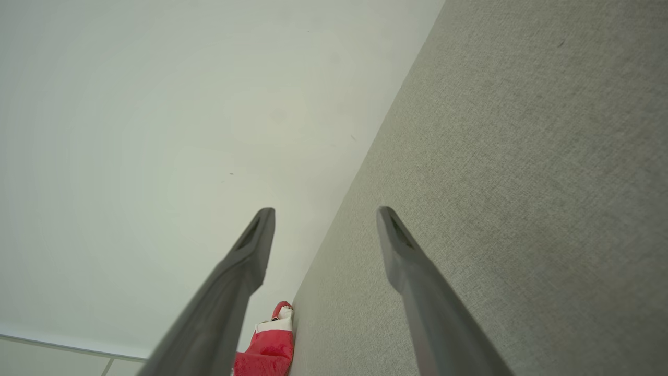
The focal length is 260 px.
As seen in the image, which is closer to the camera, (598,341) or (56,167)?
(598,341)

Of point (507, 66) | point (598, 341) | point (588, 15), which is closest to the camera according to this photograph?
point (598, 341)

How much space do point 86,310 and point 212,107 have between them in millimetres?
971

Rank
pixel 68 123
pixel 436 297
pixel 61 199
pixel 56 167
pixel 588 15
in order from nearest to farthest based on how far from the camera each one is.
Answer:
pixel 436 297 → pixel 588 15 → pixel 68 123 → pixel 56 167 → pixel 61 199

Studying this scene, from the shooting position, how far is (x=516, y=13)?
19.1 cm

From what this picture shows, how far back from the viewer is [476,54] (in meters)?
0.222

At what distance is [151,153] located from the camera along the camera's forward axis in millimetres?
585

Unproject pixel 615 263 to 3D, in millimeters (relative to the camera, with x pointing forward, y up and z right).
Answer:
(104, -33, 122)

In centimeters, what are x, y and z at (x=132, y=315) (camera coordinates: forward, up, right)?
(90.7, -47.2, -73.2)

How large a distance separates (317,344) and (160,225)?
22.36 inches

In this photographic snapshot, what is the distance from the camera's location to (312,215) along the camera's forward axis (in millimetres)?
680

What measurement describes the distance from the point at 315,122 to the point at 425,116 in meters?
0.317

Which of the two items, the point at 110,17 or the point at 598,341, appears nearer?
the point at 598,341

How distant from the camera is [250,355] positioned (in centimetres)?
46.0

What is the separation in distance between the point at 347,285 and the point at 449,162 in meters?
0.203

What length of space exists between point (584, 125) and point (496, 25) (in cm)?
13.2

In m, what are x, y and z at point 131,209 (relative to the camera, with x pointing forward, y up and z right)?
(0.664, -0.059, -0.532)

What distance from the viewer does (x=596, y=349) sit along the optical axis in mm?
102

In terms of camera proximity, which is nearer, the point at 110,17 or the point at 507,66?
the point at 507,66

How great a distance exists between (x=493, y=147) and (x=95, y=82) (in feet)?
2.318

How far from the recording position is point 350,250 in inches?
13.85

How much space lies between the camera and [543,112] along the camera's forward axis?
0.149 meters

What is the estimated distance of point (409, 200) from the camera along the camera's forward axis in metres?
0.251
